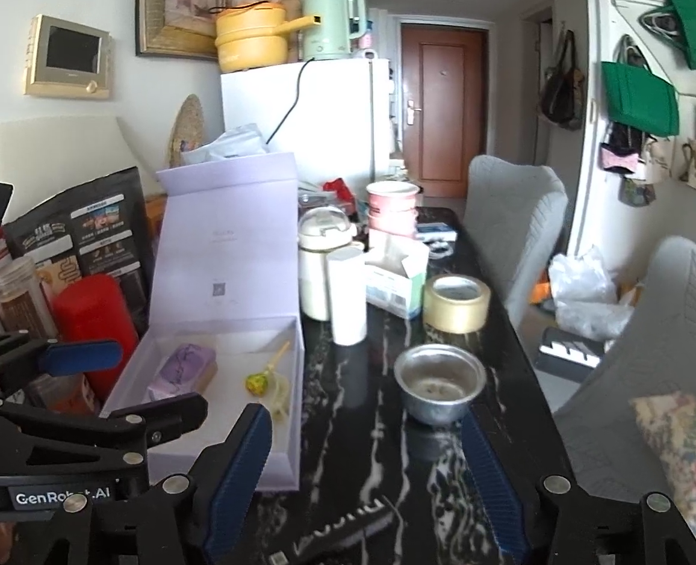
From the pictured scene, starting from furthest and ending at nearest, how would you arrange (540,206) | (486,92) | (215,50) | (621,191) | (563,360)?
1. (486,92)
2. (621,191)
3. (563,360)
4. (215,50)
5. (540,206)

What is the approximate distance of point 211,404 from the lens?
417mm

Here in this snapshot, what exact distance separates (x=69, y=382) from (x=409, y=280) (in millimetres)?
477

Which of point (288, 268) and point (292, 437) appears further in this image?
point (288, 268)

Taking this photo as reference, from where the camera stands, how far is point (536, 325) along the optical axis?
1.750m

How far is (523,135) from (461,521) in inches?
126.18

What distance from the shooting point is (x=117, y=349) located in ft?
0.647

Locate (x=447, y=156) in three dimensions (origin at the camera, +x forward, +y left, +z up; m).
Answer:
(3.754, -1.051, 1.382)

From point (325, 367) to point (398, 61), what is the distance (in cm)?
370.9

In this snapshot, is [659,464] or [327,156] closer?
[659,464]

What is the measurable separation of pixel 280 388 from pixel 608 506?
39.0 cm

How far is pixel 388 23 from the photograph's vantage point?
305.8 cm

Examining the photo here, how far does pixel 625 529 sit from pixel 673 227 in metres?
2.391

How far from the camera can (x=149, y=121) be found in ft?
2.519

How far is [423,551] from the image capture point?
0.249 metres

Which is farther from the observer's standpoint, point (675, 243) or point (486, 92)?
point (486, 92)

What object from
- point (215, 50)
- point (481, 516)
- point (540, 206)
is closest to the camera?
point (481, 516)

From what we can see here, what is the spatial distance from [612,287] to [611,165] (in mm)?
709

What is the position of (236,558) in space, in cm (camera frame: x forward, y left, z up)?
(24.7, 10.1, -23.6)

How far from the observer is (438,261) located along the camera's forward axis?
763 mm

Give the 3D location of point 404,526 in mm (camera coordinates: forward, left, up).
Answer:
(274, -49, -215)

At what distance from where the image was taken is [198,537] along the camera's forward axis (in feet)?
0.200

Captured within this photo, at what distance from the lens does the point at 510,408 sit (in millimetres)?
390
